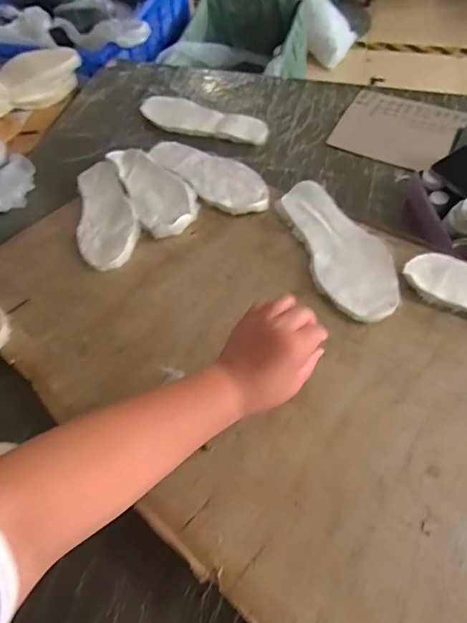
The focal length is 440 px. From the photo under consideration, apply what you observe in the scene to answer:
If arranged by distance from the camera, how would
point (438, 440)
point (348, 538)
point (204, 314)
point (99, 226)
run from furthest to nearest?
point (99, 226) → point (204, 314) → point (438, 440) → point (348, 538)

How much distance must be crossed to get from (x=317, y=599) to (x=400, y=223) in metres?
0.589

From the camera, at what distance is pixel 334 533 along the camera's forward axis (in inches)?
15.94

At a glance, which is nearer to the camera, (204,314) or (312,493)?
(312,493)

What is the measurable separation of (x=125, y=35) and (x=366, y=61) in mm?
1692

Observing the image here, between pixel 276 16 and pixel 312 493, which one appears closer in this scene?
pixel 312 493

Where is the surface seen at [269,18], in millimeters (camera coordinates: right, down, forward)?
(117, -943, 1433)

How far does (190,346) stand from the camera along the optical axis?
563 millimetres

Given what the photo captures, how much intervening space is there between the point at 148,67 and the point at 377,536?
105.1 centimetres

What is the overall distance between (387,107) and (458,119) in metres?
0.139

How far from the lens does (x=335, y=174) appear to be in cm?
82.7

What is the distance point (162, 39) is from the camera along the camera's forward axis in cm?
131.6

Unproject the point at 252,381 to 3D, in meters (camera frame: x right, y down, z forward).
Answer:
(0.017, 0.063, 0.404)

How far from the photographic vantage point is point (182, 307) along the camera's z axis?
61.3 cm

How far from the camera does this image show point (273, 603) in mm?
378

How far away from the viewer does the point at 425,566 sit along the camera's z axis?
0.378m

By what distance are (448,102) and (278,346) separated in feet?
2.544

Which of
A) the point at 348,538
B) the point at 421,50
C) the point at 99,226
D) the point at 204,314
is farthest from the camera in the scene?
the point at 421,50

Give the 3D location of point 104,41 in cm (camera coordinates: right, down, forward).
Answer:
(-31.5, -66.3, 109.0)

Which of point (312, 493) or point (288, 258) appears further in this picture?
point (288, 258)

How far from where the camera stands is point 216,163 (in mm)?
783

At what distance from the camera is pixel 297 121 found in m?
0.914

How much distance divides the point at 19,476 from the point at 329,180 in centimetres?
70.2
